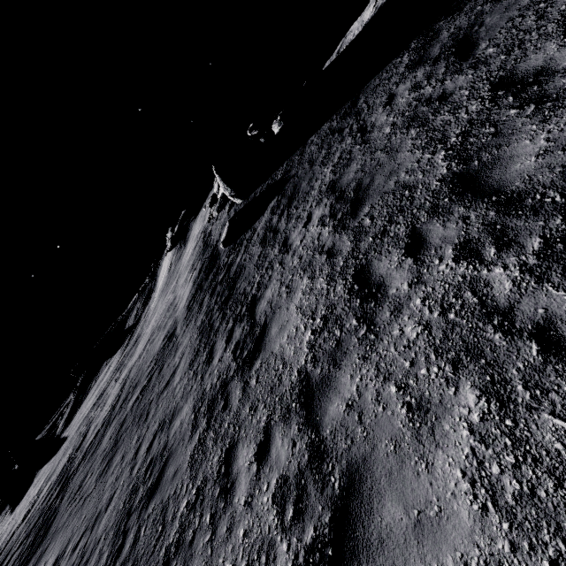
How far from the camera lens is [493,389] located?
2.64 m

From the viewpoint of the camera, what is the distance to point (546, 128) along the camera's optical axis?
3805 mm

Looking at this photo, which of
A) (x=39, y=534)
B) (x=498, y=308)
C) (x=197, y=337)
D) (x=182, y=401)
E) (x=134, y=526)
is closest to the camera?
(x=498, y=308)

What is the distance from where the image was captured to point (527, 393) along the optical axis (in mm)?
2432

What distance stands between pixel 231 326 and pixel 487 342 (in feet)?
23.0

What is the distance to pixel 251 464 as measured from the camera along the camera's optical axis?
184 inches

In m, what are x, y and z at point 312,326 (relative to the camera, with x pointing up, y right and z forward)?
(-0.83, 0.56, 5.37)

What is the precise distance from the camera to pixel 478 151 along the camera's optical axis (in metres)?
4.52

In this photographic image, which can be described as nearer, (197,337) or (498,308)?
(498,308)

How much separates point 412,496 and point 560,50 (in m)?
6.54

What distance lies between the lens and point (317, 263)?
255 inches

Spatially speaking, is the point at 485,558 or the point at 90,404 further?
the point at 90,404

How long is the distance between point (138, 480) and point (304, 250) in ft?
25.7

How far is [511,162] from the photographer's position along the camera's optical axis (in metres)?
3.95

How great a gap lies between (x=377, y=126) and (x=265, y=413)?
7.80m

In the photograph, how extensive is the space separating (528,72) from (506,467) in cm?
585

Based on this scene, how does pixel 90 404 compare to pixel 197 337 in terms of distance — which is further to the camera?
pixel 90 404

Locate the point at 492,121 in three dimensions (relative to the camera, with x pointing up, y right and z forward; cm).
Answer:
(265, 344, 465)

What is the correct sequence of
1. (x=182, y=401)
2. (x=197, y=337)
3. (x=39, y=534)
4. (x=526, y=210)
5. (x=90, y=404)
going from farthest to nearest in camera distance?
1. (x=90, y=404)
2. (x=39, y=534)
3. (x=197, y=337)
4. (x=182, y=401)
5. (x=526, y=210)

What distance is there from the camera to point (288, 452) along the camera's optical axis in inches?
165

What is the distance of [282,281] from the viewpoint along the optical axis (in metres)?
7.52

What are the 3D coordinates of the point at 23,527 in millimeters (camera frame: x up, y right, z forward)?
(-14568, -15463, 16859)

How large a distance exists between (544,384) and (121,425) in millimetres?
14661
